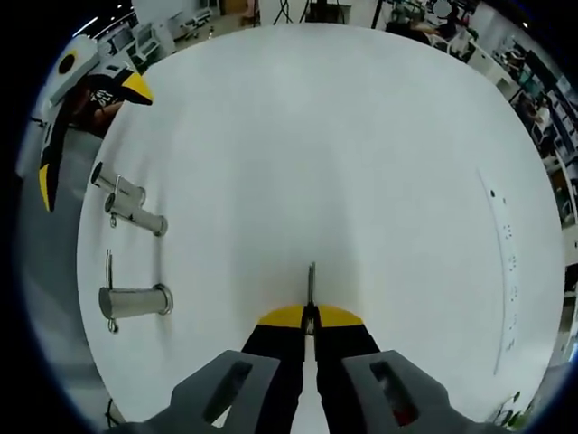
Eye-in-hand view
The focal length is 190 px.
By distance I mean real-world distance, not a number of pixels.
Estimate the distance that separates pixel column 436, row 335 and pixel column 463, row 233. -> I get 0.098 metres.
what is distance of pixel column 225, row 239 to the camera -> Estimated at 0.132 metres.
Please estimate how far pixel column 354, row 249 lies from pixel column 335, row 268. -> Around 0.020 metres.
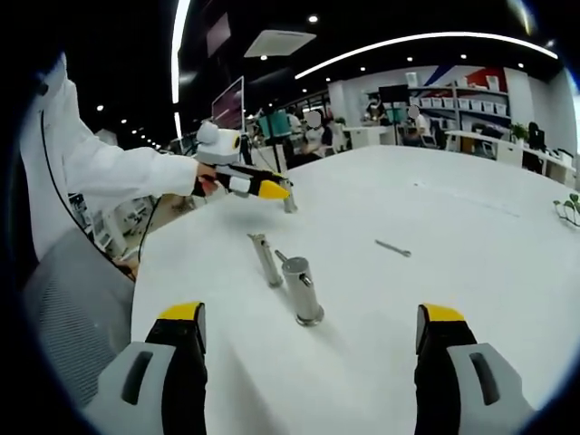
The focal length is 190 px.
Estimate the distance that separates pixel column 439, row 91 and pixel column 198, row 215. -> I get 6.281 metres.
what is distance of pixel column 198, row 215 to the camera -> Estimated at 0.480 metres.
Please estimate how far pixel column 140, row 207 lies from pixel column 352, row 90. -> Around 6.884 metres.
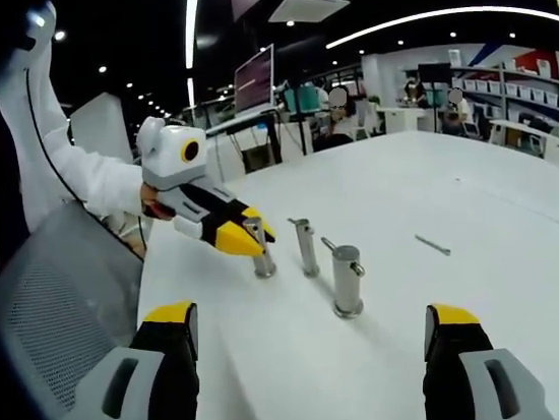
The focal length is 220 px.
Estimate the distance that separates pixel column 253, row 108 and pixel column 160, row 353. -> I get 0.828 metres.
what is distance of pixel column 315, row 325 to the camera -> Estimated at 0.161 metres.
Please estimate how far pixel column 221, row 378 lies from pixel column 165, row 272. -> Around 0.196 metres.
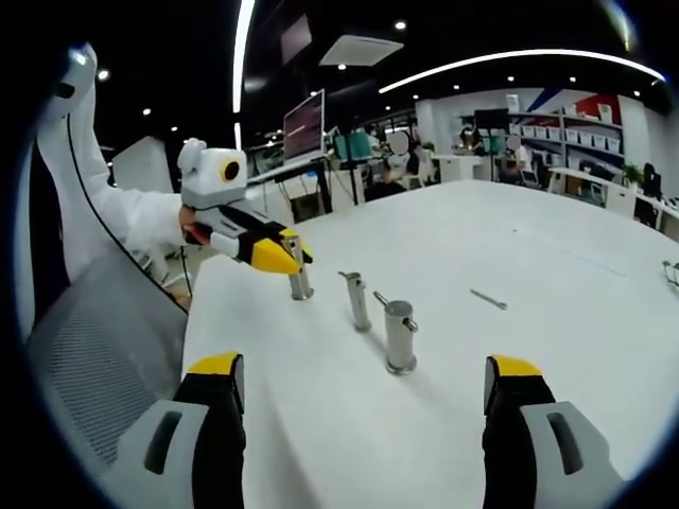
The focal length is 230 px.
Estimate the distance that separates pixel column 379, row 350 and pixel column 453, row 90. -> I get 6.922 metres.
what is distance of pixel column 379, row 350 to the camera -> Estimated at 0.194 metres.
Please estimate how far pixel column 275, row 147 lies from pixel column 424, row 318. -> Around 5.587 metres.
